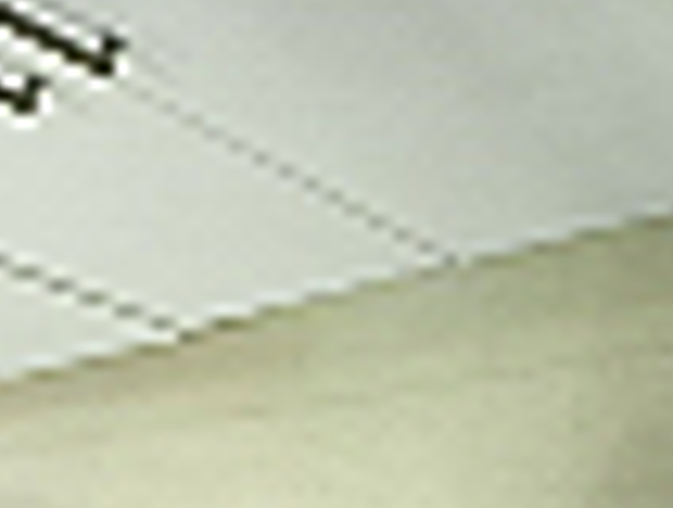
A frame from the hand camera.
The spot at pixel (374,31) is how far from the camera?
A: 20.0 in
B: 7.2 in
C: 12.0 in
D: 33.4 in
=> D
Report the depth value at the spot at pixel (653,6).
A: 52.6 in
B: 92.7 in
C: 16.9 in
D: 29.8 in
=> D
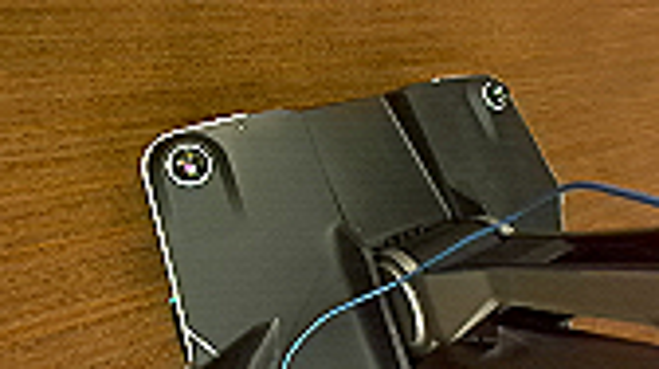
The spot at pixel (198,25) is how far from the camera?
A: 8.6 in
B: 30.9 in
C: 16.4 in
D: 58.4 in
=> B
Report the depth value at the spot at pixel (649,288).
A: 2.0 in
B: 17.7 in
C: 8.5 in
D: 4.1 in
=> C
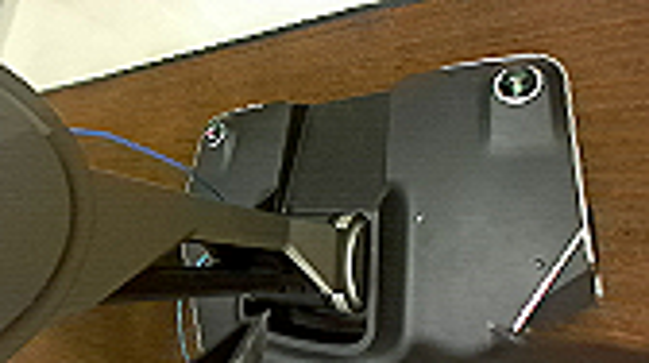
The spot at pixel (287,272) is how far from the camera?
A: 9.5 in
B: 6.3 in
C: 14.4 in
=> C
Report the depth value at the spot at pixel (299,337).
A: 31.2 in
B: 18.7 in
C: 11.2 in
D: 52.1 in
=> B
